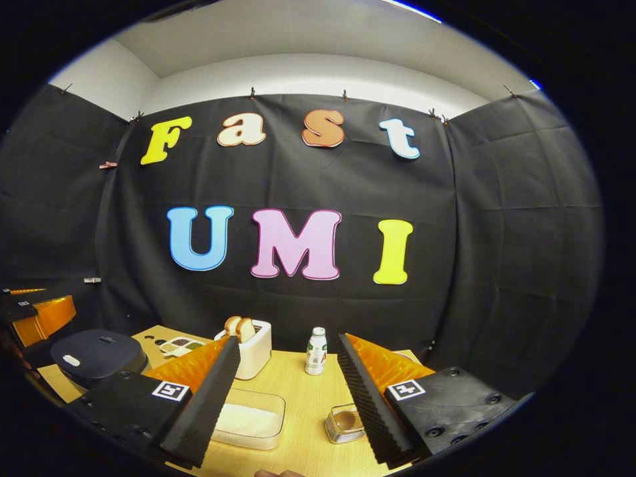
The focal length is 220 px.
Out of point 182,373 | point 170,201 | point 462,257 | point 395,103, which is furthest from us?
point 395,103

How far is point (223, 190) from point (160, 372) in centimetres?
87.5

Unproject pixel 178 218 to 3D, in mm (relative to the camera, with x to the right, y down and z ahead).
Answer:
(-595, -105, 762)

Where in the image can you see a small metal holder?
(344, 424)

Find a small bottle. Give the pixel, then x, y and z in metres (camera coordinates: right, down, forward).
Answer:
(316, 352), at (0.006, 0.386, 0.551)

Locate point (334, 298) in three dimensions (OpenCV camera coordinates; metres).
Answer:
(0.074, 0.276, 0.830)

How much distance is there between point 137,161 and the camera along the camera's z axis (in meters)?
0.716

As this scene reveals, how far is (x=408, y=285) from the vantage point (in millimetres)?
861

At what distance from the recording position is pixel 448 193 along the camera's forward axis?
916 millimetres

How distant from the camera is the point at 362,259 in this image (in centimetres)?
85.0

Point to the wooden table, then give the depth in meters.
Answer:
(301,391), 0.459 meters

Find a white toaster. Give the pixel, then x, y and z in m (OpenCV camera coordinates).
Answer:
[252, 348], at (-0.174, 0.349, 0.494)

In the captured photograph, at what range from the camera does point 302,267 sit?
829 millimetres

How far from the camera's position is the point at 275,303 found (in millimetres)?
809

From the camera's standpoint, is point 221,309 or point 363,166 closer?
point 221,309

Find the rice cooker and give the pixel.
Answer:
(96,358)

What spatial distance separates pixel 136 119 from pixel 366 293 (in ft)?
5.646

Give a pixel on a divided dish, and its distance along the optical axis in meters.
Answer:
[181,346], 0.553 meters

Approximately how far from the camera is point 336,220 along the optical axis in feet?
2.797

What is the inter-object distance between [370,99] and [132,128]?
4.836 ft

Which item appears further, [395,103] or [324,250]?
[395,103]

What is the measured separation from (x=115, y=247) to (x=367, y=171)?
123.1 centimetres

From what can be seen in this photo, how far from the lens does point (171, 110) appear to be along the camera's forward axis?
0.777 metres
